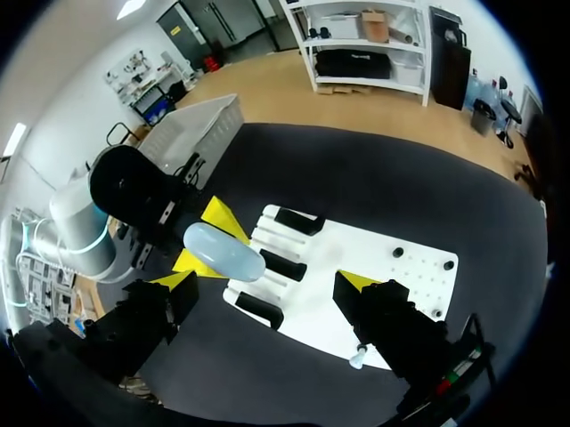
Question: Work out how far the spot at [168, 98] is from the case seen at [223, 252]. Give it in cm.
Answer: 402.0

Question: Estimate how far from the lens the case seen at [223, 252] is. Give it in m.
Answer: 0.105

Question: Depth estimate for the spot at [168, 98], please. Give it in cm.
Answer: 282.5

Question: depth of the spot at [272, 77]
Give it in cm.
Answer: 214.6

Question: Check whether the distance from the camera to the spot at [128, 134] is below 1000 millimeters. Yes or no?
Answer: No

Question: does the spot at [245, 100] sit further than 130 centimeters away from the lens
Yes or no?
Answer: Yes

